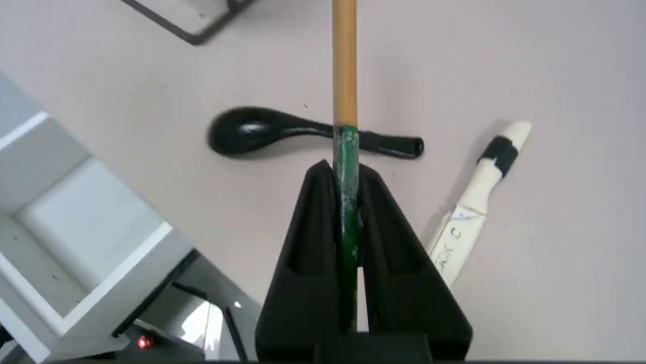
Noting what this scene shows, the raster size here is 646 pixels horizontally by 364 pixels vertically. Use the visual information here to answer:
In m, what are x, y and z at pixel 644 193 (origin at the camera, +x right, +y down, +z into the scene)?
(0.252, 0.009, 0.260)

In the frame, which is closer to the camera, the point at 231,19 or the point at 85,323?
the point at 231,19

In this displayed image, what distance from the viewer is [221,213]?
0.238 m

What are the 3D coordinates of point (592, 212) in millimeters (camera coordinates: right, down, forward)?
(206, 23, 253)

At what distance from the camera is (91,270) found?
1.942ft

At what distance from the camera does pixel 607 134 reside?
277mm

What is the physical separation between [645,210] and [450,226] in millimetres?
161

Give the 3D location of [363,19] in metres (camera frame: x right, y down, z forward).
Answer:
(0.037, -0.150, 0.308)

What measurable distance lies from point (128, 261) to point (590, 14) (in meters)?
0.623

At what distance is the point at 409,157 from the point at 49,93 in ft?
0.938

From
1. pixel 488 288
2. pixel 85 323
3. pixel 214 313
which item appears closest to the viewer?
pixel 488 288

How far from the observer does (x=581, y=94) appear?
0.290m

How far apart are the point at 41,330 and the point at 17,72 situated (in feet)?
1.141

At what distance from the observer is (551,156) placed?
268 mm

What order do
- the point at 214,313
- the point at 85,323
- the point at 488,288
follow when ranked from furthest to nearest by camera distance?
the point at 214,313 → the point at 85,323 → the point at 488,288

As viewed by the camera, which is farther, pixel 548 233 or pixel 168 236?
pixel 168 236

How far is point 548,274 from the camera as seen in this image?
236 mm

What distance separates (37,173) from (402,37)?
26.49 inches

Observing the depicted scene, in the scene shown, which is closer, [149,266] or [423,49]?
[423,49]

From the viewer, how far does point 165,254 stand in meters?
0.525

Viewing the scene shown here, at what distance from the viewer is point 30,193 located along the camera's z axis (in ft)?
1.998

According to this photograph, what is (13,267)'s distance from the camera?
46.8 cm

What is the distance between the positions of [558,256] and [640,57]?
21.8 cm
